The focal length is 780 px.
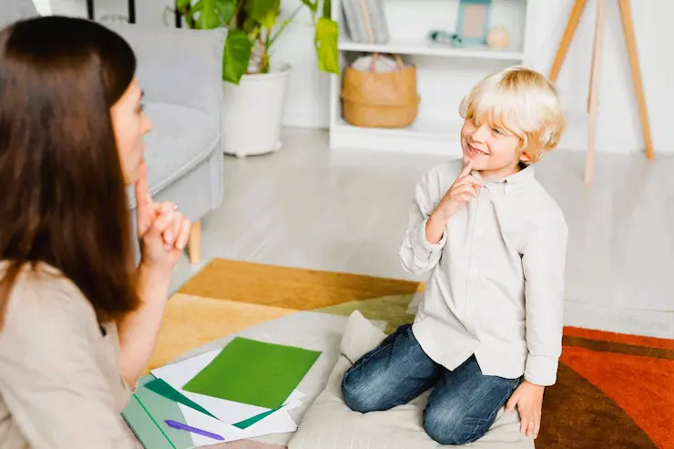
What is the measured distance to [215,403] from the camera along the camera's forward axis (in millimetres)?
1572

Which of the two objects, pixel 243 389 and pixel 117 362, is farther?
pixel 243 389

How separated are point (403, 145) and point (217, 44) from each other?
1.41 meters

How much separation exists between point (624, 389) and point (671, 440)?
179 millimetres

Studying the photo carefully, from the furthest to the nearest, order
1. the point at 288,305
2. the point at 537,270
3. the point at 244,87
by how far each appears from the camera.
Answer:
the point at 244,87
the point at 288,305
the point at 537,270

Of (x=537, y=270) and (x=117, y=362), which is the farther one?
(x=537, y=270)

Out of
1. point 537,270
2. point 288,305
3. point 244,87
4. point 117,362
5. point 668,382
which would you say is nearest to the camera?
point 117,362

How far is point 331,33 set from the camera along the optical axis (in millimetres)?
3027

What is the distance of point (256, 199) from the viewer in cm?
279

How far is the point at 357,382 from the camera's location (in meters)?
1.52

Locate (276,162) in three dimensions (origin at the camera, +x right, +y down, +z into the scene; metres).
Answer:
(-0.25, -0.26, 3.25)

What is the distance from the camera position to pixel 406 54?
3.57m

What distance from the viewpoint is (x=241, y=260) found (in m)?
2.27

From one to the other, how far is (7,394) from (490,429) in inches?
36.0

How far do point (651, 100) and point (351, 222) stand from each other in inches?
63.1

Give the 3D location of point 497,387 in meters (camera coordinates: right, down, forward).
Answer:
(0.30, 0.30, 1.44)

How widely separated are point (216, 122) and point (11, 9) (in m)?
0.60

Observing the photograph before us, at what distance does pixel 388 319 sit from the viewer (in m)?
1.91

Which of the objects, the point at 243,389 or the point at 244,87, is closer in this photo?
the point at 243,389

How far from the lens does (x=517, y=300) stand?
1438mm

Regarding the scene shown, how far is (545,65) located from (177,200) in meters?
1.96

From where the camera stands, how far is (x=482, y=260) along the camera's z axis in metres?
1.44

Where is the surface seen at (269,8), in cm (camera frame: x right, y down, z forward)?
(-27, -85, 310)
